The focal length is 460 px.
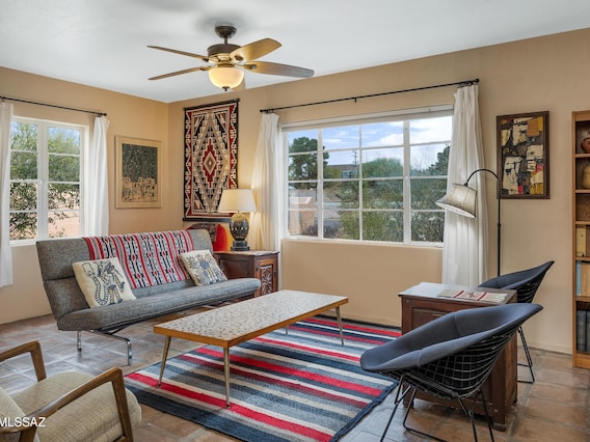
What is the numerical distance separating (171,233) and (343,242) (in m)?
1.81

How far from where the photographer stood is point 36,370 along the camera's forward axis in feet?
6.95

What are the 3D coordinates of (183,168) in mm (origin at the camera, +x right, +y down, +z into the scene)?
(-1523, -715, 6218)

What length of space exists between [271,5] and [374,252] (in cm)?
254

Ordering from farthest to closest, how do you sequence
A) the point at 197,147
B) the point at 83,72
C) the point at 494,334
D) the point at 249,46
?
the point at 197,147, the point at 83,72, the point at 249,46, the point at 494,334

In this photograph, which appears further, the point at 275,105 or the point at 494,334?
the point at 275,105

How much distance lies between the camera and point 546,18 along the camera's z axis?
346cm

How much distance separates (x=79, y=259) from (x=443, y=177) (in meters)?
3.34

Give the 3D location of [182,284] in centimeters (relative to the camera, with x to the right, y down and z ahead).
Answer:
(-111, 63, 448)

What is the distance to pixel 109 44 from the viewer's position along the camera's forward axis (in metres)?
3.97

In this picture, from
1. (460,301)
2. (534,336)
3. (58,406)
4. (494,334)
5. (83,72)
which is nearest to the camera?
(58,406)

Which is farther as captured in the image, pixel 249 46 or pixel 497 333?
pixel 249 46

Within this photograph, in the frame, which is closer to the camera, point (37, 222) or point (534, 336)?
point (534, 336)

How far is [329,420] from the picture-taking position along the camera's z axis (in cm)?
255

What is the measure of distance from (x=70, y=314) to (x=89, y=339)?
0.75 metres

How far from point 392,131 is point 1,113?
12.8ft

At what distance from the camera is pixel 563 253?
149 inches

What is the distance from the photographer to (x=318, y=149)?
5153 mm

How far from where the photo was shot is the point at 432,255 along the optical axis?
14.3 ft

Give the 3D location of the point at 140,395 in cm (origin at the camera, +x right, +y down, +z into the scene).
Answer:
(-97, 110, 287)

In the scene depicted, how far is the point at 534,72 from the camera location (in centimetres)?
388

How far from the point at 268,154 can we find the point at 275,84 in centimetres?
83

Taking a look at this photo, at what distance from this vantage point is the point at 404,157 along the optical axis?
461 cm
